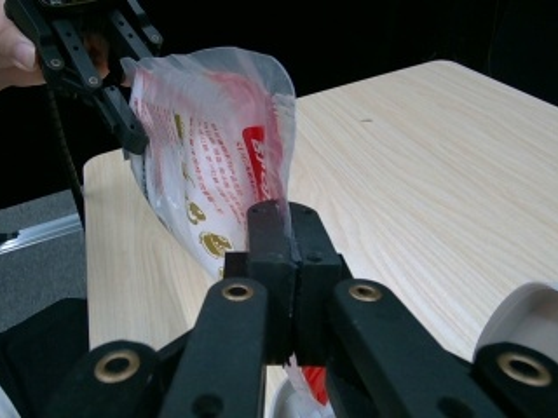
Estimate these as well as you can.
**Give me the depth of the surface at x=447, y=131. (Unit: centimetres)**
48.7 centimetres

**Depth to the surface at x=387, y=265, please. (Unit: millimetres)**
340 millimetres

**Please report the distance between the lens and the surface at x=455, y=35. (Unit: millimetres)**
1387 millimetres

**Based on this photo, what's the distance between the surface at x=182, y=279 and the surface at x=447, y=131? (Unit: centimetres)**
36.7 centimetres

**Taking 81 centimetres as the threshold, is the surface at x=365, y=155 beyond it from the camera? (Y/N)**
N

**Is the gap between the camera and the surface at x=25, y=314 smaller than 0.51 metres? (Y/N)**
N

